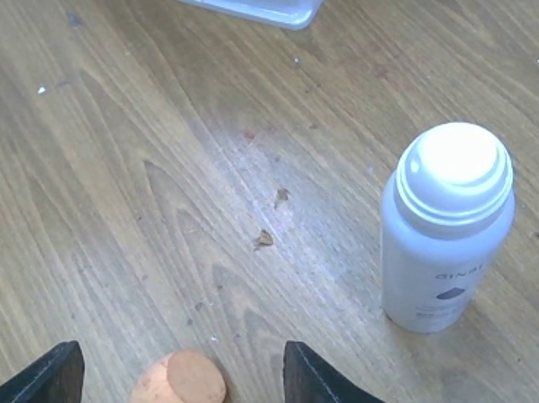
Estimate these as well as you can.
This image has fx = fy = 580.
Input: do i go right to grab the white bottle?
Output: Yes
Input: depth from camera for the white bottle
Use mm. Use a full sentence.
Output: The white bottle is at a depth of 167mm.
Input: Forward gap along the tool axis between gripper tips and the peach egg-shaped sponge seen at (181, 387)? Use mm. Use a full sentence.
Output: In the gripper's forward direction, the gap from the tips to the peach egg-shaped sponge seen at (181, 387) measures 66mm.
